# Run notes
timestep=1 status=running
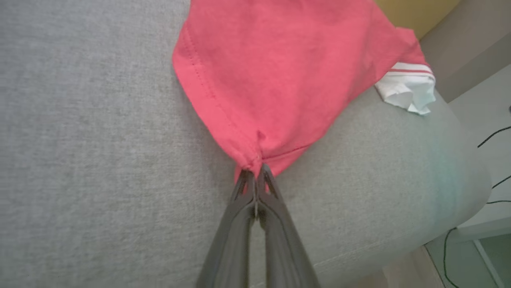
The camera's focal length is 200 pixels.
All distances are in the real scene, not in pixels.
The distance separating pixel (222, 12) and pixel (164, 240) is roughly 13.9cm.
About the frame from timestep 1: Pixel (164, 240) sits 9.6cm from the camera.
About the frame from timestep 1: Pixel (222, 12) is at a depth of 12.5cm.
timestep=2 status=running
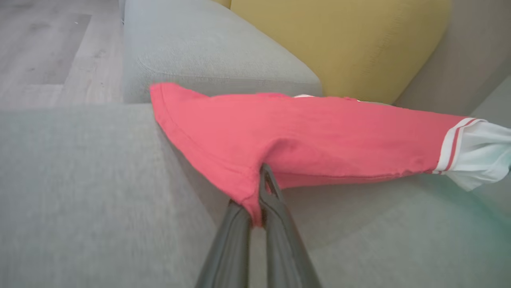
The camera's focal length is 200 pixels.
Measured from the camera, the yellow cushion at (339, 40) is 62.7cm away.
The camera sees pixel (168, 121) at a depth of 19.7cm.
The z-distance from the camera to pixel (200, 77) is 44.3cm.
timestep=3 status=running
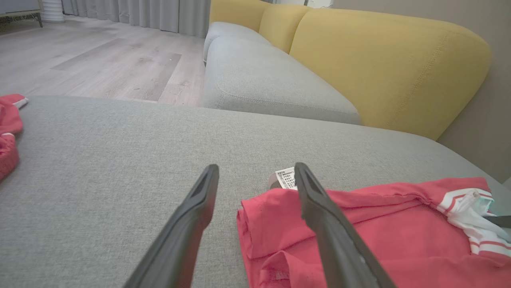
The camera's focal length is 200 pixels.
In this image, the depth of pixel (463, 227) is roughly 23.9cm.
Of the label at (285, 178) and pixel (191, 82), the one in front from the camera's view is the label at (285, 178).
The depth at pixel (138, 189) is 19.5cm.
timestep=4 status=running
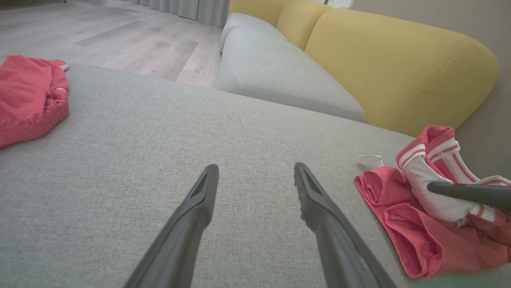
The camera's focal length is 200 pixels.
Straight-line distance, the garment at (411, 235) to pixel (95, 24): 254.5cm.
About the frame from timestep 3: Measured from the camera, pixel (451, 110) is 66.0cm away.
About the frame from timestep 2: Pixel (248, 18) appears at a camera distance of 108.7cm.
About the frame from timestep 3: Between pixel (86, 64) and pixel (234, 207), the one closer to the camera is pixel (234, 207).
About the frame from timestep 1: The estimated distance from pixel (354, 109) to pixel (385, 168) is 7.0cm.
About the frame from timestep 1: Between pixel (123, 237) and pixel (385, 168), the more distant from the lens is pixel (385, 168).
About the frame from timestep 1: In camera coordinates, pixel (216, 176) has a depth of 11.7cm.
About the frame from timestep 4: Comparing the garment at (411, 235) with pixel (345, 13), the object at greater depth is pixel (345, 13).
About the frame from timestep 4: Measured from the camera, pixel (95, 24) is 169.9cm away.
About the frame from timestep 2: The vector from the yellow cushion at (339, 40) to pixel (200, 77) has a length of 47.9cm.
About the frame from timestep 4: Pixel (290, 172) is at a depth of 26.1cm.
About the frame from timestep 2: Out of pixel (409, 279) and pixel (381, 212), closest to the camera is pixel (409, 279).
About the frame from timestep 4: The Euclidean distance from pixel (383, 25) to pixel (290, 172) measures 98.1cm.
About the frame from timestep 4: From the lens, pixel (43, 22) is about 143.3cm away.
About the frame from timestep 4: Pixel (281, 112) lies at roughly 40.7cm from the camera.
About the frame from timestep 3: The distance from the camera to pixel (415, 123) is 67.9cm.
